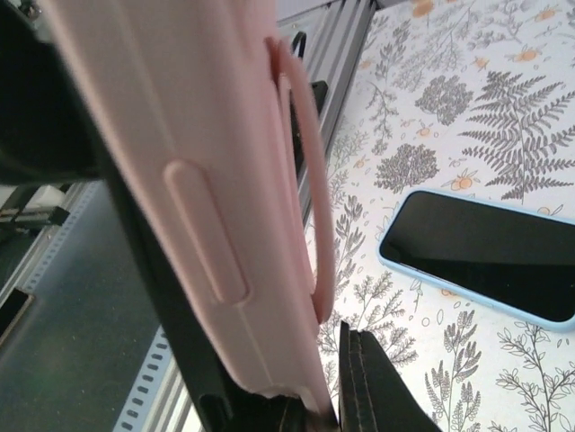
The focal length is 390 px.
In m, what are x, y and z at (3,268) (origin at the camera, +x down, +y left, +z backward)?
(0.098, 0.525, -0.758)

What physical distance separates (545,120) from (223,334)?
35.2 cm

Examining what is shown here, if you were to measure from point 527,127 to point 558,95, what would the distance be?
1.53 inches

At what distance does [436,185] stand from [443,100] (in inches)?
4.24

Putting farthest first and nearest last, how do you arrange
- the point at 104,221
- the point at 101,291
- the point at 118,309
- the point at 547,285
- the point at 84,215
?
the point at 84,215 > the point at 104,221 > the point at 101,291 > the point at 118,309 > the point at 547,285

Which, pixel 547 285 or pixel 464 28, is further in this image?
pixel 464 28

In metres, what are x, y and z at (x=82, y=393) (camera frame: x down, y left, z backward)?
(0.196, 0.225, -0.442)

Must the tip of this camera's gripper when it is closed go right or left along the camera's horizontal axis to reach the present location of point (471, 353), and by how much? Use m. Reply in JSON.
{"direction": "right", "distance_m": 0.113}

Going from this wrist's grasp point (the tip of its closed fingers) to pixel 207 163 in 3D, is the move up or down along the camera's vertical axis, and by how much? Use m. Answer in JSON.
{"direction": "up", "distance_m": 0.041}

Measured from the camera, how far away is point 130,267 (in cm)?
52.6

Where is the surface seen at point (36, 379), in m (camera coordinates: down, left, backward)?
(0.204, 0.312, -0.504)

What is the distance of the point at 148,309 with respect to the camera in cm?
45.8

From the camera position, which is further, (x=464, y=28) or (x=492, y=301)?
(x=464, y=28)

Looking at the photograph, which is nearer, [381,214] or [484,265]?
[484,265]

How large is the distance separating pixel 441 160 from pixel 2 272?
0.79 m

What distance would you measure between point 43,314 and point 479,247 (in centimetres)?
59.4

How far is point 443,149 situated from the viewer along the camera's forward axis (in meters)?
0.35

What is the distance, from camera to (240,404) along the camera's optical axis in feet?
0.22

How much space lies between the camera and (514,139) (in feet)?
1.03

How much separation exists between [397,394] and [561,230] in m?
0.25

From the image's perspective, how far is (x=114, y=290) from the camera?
1.701 ft

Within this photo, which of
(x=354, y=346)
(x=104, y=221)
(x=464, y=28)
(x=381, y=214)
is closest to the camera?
(x=354, y=346)

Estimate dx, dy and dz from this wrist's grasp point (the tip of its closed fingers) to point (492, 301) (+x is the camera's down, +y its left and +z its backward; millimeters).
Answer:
(23, -129, -154)

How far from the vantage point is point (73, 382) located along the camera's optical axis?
0.46 metres

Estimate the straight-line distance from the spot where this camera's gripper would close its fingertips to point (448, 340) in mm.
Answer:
203

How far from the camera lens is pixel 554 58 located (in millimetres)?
335

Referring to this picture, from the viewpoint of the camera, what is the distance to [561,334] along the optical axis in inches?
8.83
